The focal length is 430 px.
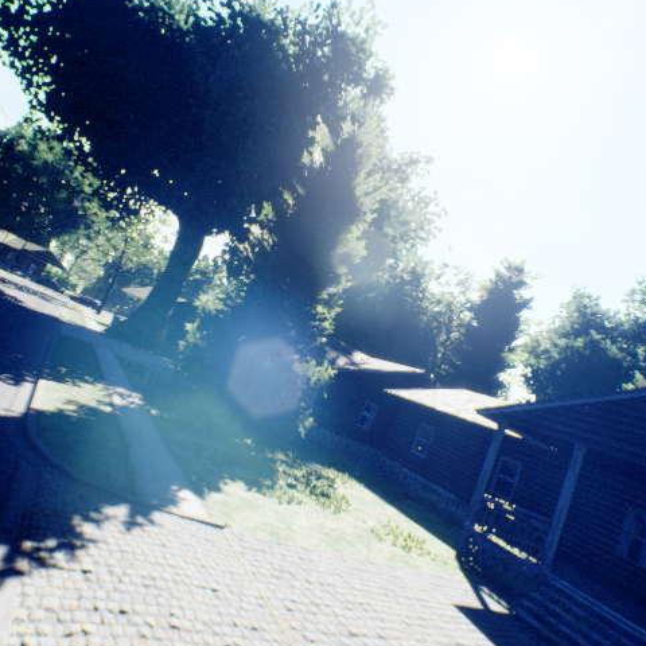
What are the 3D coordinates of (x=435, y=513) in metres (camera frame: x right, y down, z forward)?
(5.15, 8.68, 20.12)

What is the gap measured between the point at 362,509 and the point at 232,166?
2950 centimetres

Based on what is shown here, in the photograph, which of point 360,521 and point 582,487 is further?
point 582,487

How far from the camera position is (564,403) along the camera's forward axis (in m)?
12.3

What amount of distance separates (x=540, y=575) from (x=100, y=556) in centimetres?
1114

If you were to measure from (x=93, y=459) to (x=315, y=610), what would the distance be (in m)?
4.91

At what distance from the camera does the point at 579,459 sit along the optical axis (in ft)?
39.4

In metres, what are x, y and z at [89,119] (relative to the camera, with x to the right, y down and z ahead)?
(-16.40, -14.38, 29.67)

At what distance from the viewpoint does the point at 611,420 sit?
1170 centimetres

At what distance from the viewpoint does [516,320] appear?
45554 millimetres

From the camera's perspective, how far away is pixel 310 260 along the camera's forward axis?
15.9 metres

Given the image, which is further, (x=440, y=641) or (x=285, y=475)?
(x=285, y=475)

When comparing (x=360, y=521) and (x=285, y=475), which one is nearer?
(x=360, y=521)

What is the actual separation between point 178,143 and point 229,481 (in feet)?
93.3

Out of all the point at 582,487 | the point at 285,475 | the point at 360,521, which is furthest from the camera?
the point at 582,487

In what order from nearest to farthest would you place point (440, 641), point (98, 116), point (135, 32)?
point (440, 641), point (98, 116), point (135, 32)

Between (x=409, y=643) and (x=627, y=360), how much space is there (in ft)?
197

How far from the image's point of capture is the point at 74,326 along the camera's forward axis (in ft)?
105

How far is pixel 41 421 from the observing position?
9.09 meters

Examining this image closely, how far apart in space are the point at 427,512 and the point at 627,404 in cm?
1071

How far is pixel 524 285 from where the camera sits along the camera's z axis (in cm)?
4611

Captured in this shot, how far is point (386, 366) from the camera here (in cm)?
2773

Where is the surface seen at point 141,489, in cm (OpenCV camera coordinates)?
(-330, 301, 795)
